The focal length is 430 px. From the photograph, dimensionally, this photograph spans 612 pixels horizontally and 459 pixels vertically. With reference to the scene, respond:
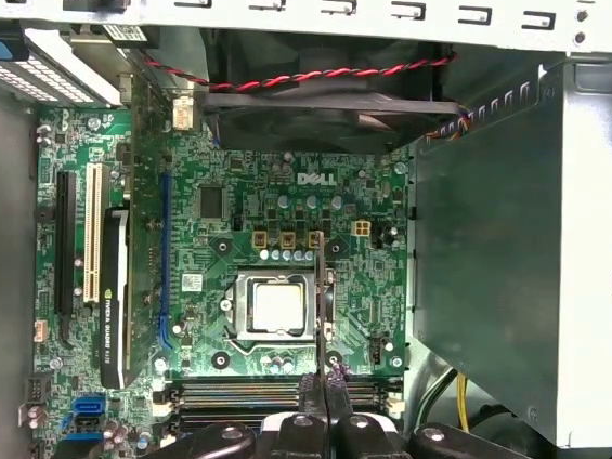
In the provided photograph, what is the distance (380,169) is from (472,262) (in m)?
0.098

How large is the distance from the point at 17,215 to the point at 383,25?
243mm

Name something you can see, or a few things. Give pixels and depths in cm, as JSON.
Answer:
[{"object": "processor socket", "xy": [278, 310], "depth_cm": 28.2}, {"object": "fan", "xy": [330, 120], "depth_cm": 17.6}, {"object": "grey power supply", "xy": [492, 284], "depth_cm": 20.3}, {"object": "motherboard", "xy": [243, 185], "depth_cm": 28.5}, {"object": "graphics card", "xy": [124, 272], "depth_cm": 20.9}]

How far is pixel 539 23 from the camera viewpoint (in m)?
0.139

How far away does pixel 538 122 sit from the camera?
0.169 meters

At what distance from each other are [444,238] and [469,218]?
0.033 metres

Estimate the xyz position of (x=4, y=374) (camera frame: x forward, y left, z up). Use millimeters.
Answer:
(247, 177, -85)

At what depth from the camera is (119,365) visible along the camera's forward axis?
0.210 meters

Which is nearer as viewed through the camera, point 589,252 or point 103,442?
point 589,252

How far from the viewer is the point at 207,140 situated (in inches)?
11.12

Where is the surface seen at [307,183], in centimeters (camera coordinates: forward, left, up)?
(29.0, -0.1, 3.1)

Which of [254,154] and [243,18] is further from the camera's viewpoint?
[254,154]

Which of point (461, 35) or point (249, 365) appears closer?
point (461, 35)

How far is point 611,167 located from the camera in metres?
0.157

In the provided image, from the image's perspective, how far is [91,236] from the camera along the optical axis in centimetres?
26.3

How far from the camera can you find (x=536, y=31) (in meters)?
0.139

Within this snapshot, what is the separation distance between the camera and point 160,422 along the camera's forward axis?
0.265 meters

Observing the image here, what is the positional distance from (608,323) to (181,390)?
0.778ft
